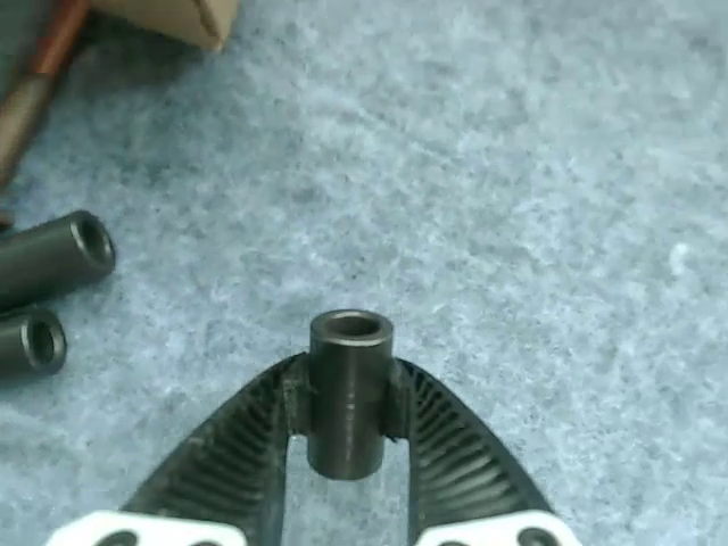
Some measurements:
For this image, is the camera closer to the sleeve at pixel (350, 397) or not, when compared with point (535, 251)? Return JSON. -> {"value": true}
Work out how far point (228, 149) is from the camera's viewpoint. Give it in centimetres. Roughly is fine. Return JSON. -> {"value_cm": 15}
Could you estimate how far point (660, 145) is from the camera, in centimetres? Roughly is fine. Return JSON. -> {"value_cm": 15}
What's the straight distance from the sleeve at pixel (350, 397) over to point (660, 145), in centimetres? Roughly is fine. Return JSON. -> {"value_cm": 12}
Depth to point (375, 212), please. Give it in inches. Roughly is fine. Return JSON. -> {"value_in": 6}
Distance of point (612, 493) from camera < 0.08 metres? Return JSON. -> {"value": false}
